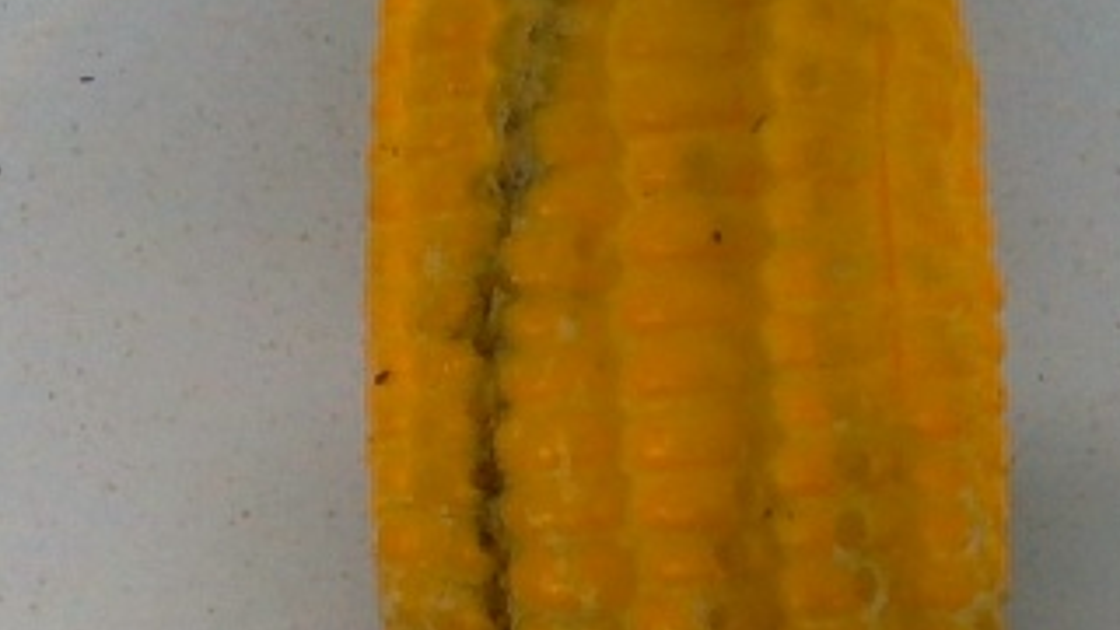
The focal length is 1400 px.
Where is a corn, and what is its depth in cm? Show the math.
Position in the image: (694, 474)
Opposite edges: (369, 469), (1006, 469)
Apparent span = 1006 − 369 = 637 px
Actual span ≈ 3.9 cm
Depth = focal length × actual span ÷ apparent span = 1400 × 3.9 ÷ 637 = 8.6 cm
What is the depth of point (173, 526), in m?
0.129
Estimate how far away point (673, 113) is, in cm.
8.0
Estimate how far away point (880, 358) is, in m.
0.082
